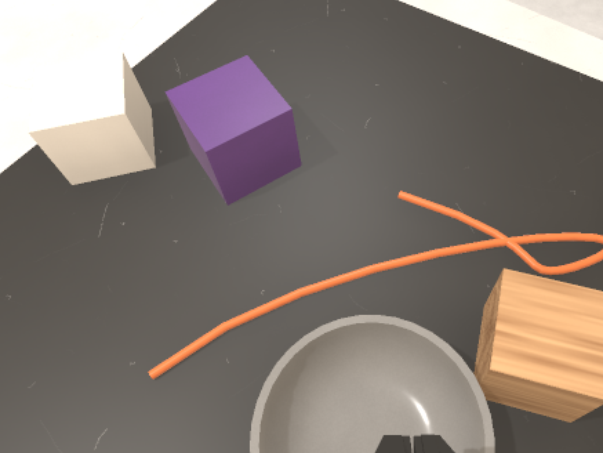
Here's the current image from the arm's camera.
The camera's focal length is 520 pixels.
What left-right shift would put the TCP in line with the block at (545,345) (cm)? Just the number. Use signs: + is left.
-4.9
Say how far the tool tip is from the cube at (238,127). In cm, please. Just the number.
14.8
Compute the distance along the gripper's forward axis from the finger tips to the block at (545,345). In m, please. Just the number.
0.050
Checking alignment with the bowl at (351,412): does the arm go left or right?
left
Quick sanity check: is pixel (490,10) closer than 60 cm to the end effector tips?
yes
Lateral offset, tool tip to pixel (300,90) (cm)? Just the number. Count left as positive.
4.9
